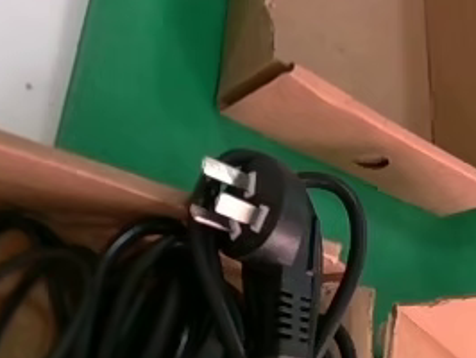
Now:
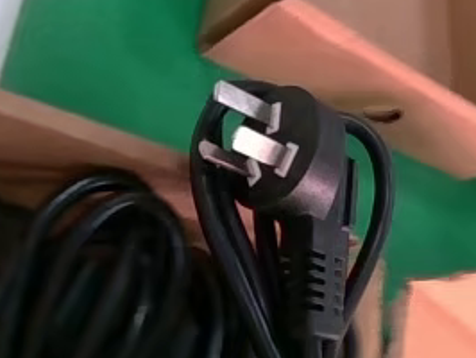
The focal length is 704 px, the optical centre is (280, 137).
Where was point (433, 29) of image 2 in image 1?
[414, 82]
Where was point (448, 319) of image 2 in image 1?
[428, 339]
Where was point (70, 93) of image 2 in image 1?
[114, 150]
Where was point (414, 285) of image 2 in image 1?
[399, 309]
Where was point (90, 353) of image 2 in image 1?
out of view
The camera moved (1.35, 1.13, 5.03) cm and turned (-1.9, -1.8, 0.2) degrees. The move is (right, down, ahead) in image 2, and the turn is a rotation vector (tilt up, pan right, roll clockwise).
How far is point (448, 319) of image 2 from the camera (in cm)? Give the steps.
Same point in image 1: (428, 339)
Lens distortion: small
Corrected for the turn = (428, 339) rotated by (1.9, 1.8, -0.2) degrees = (450, 315)
Parallax in y = 315 - 319 = -4 px, too small to triangulate
Depth ≈ 29.4 cm
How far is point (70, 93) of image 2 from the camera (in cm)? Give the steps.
Same point in image 1: (114, 150)
Lens distortion: small
Corrected for the turn = (114, 150) rotated by (1.9, 1.8, -0.2) degrees = (137, 127)
Parallax in x = 137 - 70 = 67 px
Pixels from centre = 137 - 280 = -143 px
Depth = (focal length * move right - pixels from centre * move ahead) / parallax = (704 * 1.35 - (-143) * 5.03) / 67 = (950.4 - (-719.29)) / 67 = 1669.69 / 67 = 24.9 cm
